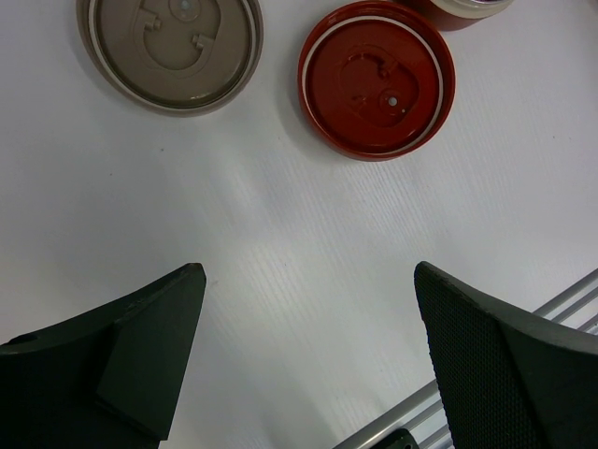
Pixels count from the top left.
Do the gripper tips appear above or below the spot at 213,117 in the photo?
In the photo, the gripper tips are below the spot at 213,117.
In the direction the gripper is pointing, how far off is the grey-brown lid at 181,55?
Around 16.9 centimeters forward.
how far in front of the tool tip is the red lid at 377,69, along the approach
Roughly 18.9 centimeters ahead of the tips.
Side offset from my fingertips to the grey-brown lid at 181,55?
Roughly 8.7 centimeters left.
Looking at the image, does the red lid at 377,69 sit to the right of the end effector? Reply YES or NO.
YES
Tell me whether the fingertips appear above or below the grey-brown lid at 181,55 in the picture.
The fingertips appear below the grey-brown lid at 181,55 in the picture.
